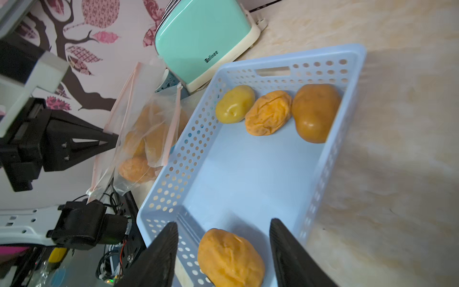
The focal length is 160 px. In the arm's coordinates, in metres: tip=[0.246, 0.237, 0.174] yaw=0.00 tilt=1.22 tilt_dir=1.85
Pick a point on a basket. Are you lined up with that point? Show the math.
Basket: at (235, 179)
Going straight down, the gripper lands at: (302, 253)
Offset right in the image: about -0.089 m
Offset up in the image: about 0.109 m
Image right, in the arm's axes = (cos(yaw), sin(yaw)) = (cos(0.00), sin(0.00)) = (1.000, 0.000)
Image up, in the arm's axes = (-sin(yaw), cos(yaw)) = (0.000, 1.000)
Move = offset right * image right + offset up * image up = -0.089 * (1.000, 0.000) + 0.109 * (0.000, 1.000) = (-0.089, 0.109) m
Target = tip + move = (0.246, 0.237) + (-0.089, 0.109) = (0.157, 0.346) m
Distance to move = sqrt((-0.089)^2 + 0.109^2) = 0.141 m
Lined up (within 0.02 m)? 0.141 >= 0.02, so no
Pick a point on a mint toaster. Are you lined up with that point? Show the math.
Mint toaster: at (206, 31)
Going straight down, the gripper lands at: (302, 253)
Offset right in the image: about -0.077 m
Offset up in the image: about 0.435 m
Image right, in the arm's axes = (cos(yaw), sin(yaw)) = (cos(0.00), sin(0.00)) = (1.000, 0.000)
Image up, in the arm's axes = (-sin(yaw), cos(yaw)) = (0.000, 1.000)
Move = offset right * image right + offset up * image up = -0.077 * (1.000, 0.000) + 0.435 * (0.000, 1.000) = (-0.077, 0.435) m
Target = tip + move = (0.246, 0.237) + (-0.077, 0.435) = (0.169, 0.672) m
Distance to move = sqrt((-0.077)^2 + 0.435^2) = 0.442 m
Lined up (within 0.02 m)? 0.442 >= 0.02, so no
